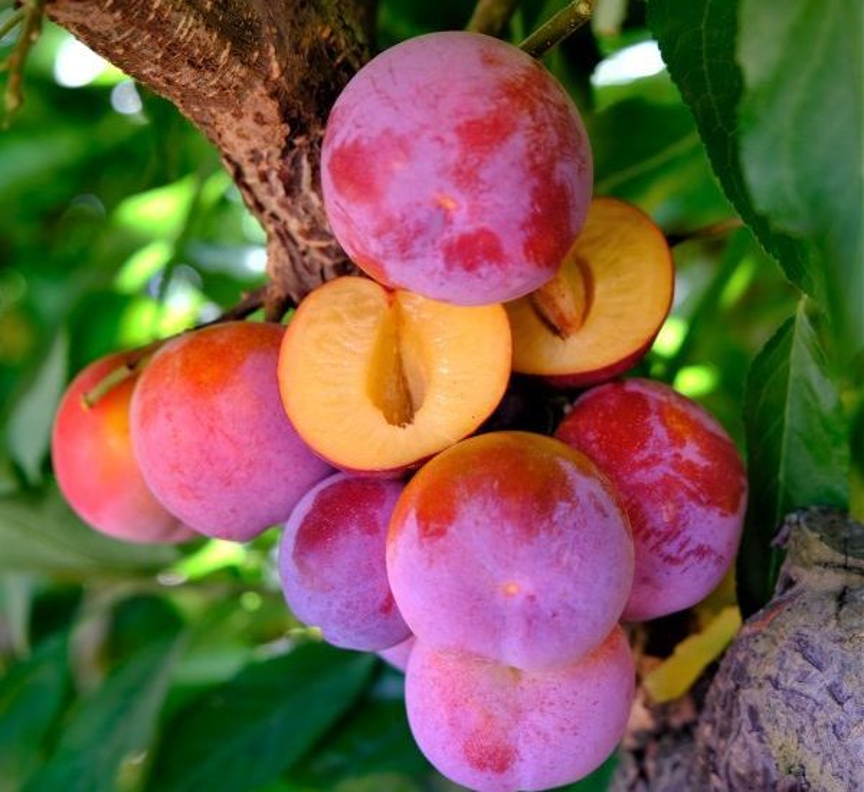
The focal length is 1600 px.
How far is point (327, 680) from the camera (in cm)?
53.4
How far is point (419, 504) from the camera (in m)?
0.33
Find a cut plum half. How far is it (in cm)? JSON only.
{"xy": [389, 372], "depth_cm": 36.6}
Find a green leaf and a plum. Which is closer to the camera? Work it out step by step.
Green leaf: pixel (789, 447), depth ≈ 38.1 cm
Plum: pixel (457, 170), depth ≈ 30.8 cm
Compare the depths: 30.8 < 38.1
Closer: plum
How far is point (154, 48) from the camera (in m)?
0.32
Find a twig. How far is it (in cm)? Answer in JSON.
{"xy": [154, 346], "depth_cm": 40.5}
